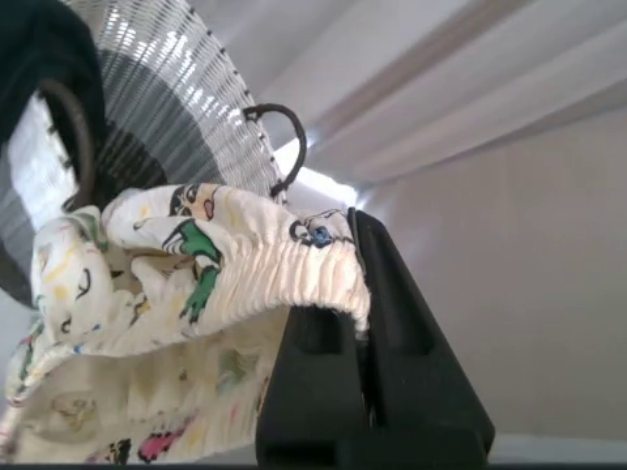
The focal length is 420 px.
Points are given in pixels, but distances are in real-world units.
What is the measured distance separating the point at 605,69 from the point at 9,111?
1.129 meters

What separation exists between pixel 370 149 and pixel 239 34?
502 millimetres

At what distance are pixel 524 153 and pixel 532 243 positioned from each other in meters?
0.287

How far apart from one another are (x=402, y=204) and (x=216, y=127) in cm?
77.8

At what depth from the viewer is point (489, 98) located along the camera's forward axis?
3.445ft

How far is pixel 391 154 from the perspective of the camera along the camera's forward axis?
1294 millimetres

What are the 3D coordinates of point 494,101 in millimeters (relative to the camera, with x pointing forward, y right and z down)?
(1058, 456, -338)

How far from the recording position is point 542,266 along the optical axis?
95.3 centimetres

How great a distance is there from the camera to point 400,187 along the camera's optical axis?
140.2 centimetres

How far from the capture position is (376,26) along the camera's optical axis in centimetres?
87.9

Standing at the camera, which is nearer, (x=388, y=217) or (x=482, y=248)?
(x=482, y=248)

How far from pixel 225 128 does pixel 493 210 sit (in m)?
0.756

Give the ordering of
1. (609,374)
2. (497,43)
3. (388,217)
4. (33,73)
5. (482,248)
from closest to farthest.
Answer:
(33,73), (609,374), (497,43), (482,248), (388,217)

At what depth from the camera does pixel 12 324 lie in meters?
0.742

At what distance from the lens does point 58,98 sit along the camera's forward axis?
1.395 ft

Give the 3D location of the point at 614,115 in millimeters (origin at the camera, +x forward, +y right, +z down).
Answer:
(1029, 742, -295)

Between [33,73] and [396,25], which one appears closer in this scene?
[33,73]

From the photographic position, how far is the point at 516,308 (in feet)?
3.086

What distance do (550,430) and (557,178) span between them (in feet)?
1.949

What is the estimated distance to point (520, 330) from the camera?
35.84 inches

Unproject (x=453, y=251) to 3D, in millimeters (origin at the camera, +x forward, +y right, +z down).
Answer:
(1133, 377, 43)

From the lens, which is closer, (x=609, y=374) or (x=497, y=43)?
(x=609, y=374)

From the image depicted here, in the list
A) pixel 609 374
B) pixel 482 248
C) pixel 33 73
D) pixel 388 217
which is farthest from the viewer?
pixel 388 217
